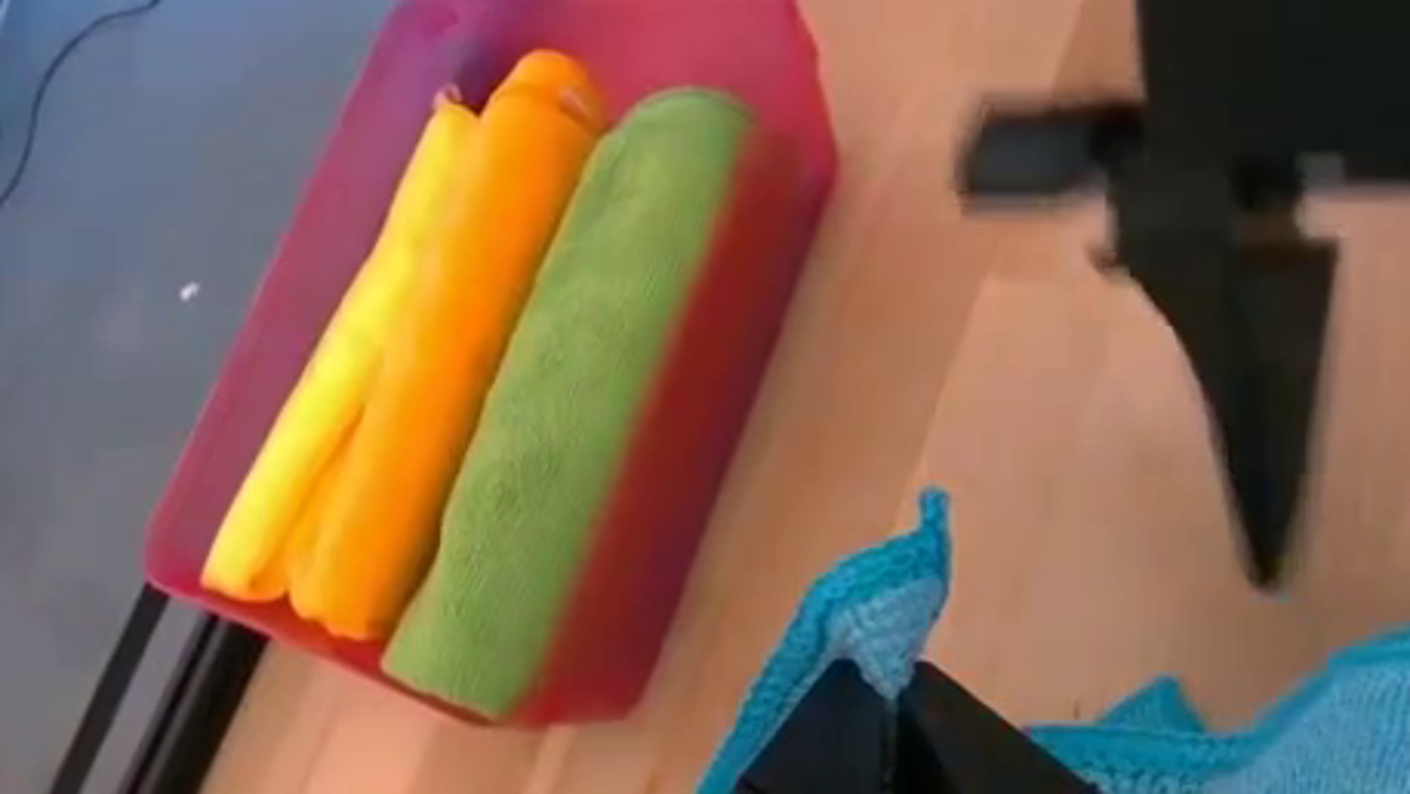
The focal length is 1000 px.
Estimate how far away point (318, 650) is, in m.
0.310
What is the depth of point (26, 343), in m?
2.047
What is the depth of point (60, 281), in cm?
206.3
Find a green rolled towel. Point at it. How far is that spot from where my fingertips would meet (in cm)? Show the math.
Where the fingertips would meet: pixel (886, 719), depth ~ 11.0 cm
Green rolled towel: pixel (574, 386), depth ~ 29.7 cm
Forward = object depth - fingertip depth = 29.7 - 11.0 = 18.7 cm
Right of the fingertips ~ -7.6 cm
Down from the fingertips ~ -6.6 cm
Straight-line distance = sqrt(forward**2 + right**2 + down**2) = sqrt(18.7**2 + (-7.6)**2 + (-6.6)**2) = 21.2 cm
